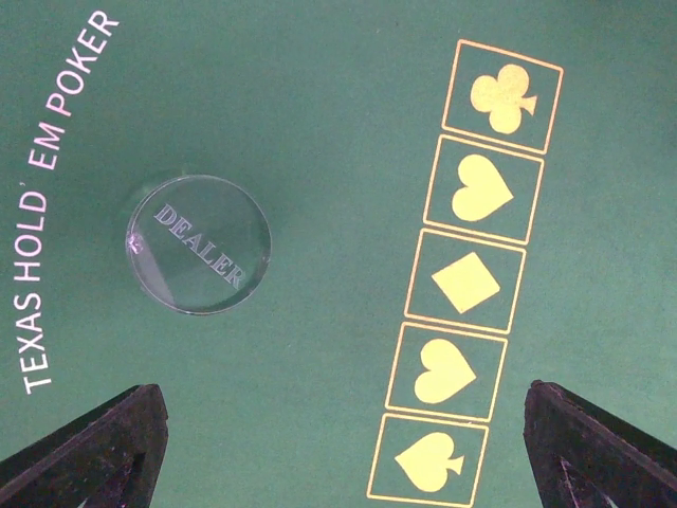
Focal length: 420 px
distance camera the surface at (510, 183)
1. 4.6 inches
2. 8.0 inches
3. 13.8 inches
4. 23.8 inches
2
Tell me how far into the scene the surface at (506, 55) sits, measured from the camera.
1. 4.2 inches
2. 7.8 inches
2
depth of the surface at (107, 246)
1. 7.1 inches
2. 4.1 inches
1
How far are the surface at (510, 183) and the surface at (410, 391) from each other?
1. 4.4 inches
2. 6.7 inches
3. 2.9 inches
1
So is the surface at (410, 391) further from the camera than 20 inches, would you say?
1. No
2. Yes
1
